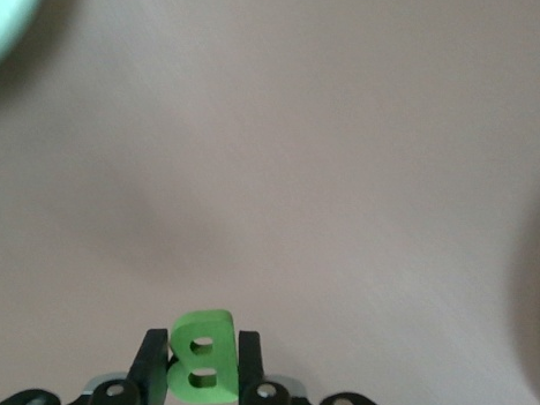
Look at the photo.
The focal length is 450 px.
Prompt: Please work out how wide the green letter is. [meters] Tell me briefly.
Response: 0.019 meters, roughly.

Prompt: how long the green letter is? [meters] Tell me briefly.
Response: 0.030 meters, roughly.

